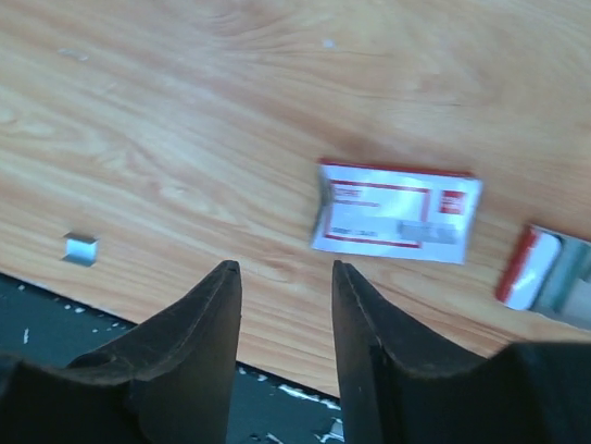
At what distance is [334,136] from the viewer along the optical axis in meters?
0.205

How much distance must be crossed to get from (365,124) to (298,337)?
0.111 m

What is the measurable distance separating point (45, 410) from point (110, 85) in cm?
19.2

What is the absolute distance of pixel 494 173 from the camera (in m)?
0.206

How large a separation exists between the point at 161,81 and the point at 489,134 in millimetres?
144

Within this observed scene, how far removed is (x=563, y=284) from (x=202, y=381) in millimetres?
189

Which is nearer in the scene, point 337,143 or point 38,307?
point 337,143

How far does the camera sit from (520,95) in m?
0.195

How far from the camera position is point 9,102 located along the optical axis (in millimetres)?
209

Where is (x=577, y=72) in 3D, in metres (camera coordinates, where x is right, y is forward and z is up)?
(0.115, 0.191, 0.061)

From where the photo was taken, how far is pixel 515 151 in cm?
20.2

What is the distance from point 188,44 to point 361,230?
0.358 ft

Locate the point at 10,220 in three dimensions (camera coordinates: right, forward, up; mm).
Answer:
(-142, 227, 1)

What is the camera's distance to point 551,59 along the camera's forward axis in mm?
190

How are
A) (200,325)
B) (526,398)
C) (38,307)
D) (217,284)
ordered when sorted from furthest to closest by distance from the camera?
(38,307), (217,284), (200,325), (526,398)

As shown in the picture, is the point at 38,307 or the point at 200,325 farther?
the point at 38,307

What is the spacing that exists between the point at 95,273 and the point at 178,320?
0.159 meters

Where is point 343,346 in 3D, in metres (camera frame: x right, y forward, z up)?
(0.012, 0.113, -0.030)

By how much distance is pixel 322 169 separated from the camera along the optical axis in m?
0.200

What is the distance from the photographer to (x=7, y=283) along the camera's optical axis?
0.237m

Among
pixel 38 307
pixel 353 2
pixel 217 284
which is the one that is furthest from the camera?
pixel 38 307

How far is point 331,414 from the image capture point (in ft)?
0.813

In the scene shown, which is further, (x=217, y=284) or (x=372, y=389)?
(x=217, y=284)
